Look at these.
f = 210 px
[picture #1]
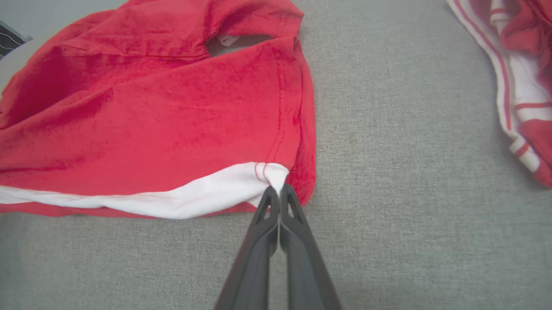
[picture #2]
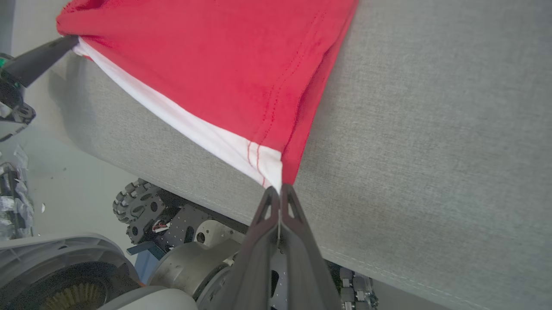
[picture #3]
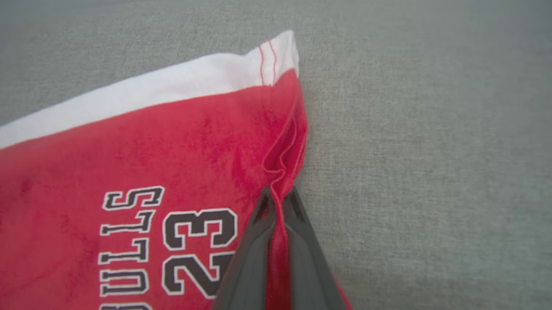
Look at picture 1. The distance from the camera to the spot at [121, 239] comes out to 160 millimeters.
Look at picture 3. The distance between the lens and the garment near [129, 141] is 98 millimeters.
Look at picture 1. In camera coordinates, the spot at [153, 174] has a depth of 167 millimeters.
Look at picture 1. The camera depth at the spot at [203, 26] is 169 millimeters.
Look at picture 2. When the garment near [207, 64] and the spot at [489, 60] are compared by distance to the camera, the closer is the spot at [489, 60].
